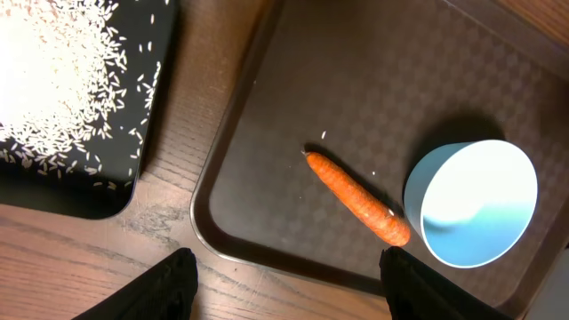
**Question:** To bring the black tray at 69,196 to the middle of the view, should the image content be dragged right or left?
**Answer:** Right

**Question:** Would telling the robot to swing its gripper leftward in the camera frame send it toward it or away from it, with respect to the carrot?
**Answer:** Away from it

